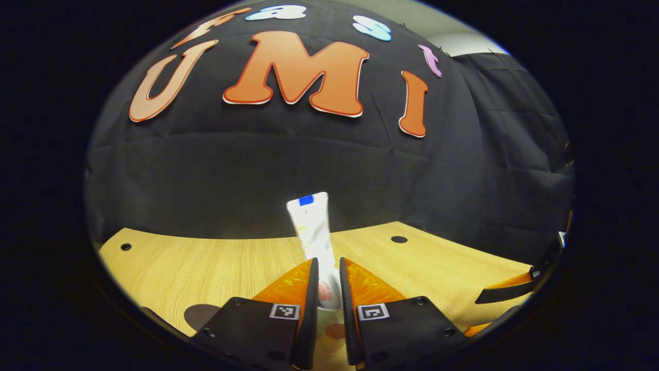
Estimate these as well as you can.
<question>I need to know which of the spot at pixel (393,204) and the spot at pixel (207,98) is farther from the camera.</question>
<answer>the spot at pixel (393,204)</answer>
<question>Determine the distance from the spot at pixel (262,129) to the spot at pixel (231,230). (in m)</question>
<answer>0.339 meters</answer>
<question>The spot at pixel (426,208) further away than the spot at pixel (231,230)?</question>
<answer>yep</answer>
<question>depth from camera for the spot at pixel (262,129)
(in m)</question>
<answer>0.364 meters</answer>
